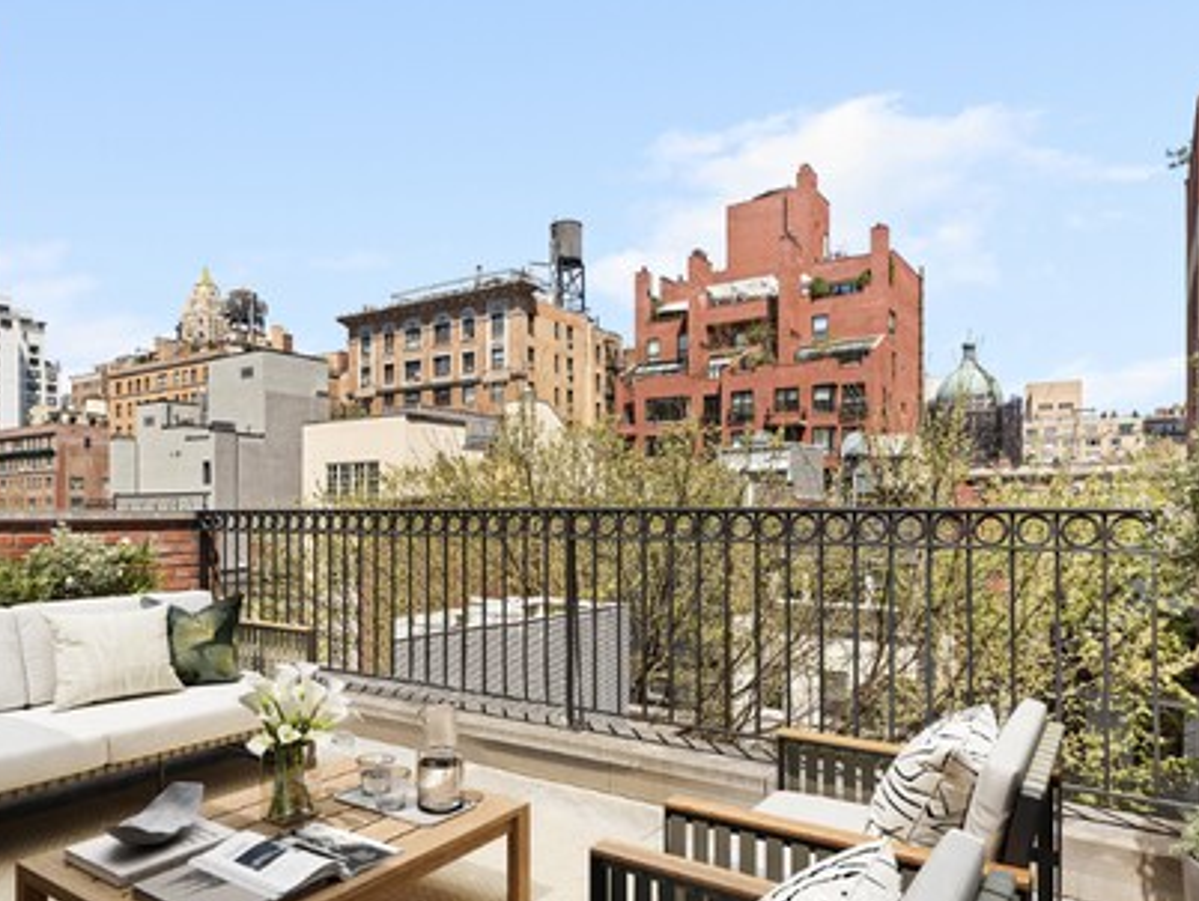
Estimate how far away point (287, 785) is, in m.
2.95
